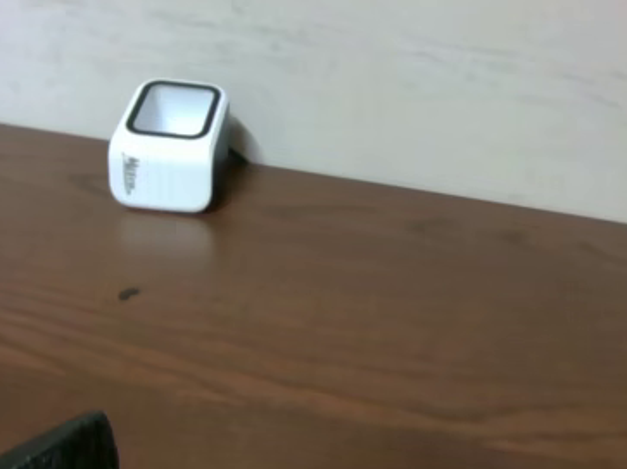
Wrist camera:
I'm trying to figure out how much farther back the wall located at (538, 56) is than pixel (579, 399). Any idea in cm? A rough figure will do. 17
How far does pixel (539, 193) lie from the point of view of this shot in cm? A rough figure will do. 56
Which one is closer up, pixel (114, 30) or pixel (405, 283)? pixel (405, 283)
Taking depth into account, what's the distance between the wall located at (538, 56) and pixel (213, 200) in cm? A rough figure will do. 33
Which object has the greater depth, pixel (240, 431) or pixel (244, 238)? pixel (244, 238)
